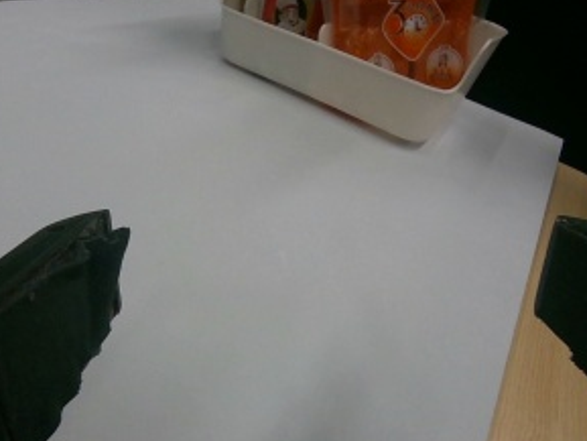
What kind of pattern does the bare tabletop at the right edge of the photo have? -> It has a light wood-grain pattern.
Give me the range from the camera to point (352, 248). -> 25.2 cm
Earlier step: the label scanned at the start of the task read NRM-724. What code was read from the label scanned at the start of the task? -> NRM-724
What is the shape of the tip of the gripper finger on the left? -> It is angular and tapered, with a jagged edge.
Tell me how far into the scene point (403, 190) sits, measured from the camera. -> 31.6 cm
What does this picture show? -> A white container holding orange packages sits on a large white sheet over a wooden surface, with two dark green gripper fingers at the sides.
Checking: how far is point (204, 106) from my camera right now? -> 33.9 cm
Point (37, 122) and the white plastic bin located at (344, 68): which of them is farther from the lens? -> the white plastic bin located at (344, 68)
